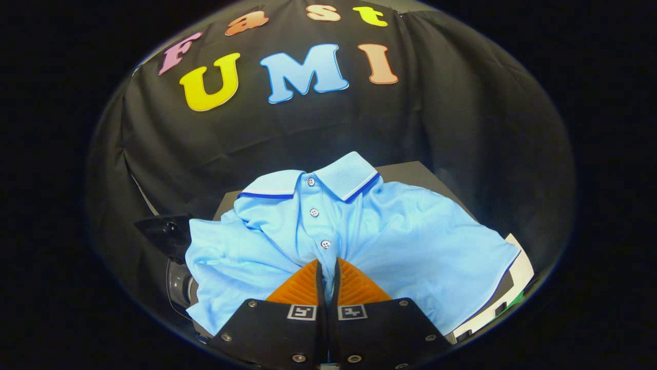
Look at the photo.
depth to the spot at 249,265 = 14.5 cm
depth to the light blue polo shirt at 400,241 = 15.1 cm
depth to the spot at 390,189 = 20.9 cm
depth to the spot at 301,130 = 70.0 cm
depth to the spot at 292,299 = 7.9 cm
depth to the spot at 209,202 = 73.5 cm
